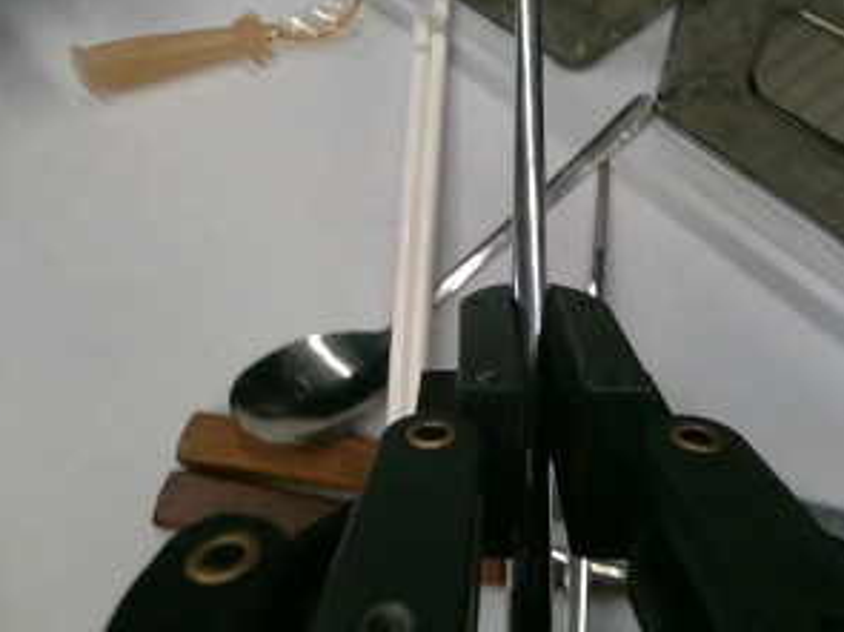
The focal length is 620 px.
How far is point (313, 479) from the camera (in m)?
0.166
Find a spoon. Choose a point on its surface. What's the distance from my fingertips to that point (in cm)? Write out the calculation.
Where the fingertips would meet: pixel (514, 325), depth ≈ 11.2 cm
Spoon: pixel (124, 64), depth ≈ 26.4 cm
Ahead = object depth - fingertip depth = 26.4 - 11.2 = 15.2 cm
Right of the fingertips ≈ -15.5 cm
Down from the fingertips ≈ -10.3 cm
Total distance = sqrt(ahead^2 + right^2 + down^2) = sqrt(15.2^2 + (-15.5)^2 + (-10.3)^2) = 24.0 cm
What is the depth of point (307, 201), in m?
0.229
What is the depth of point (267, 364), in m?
0.180
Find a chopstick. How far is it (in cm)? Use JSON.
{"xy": [430, 47], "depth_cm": 26.0}
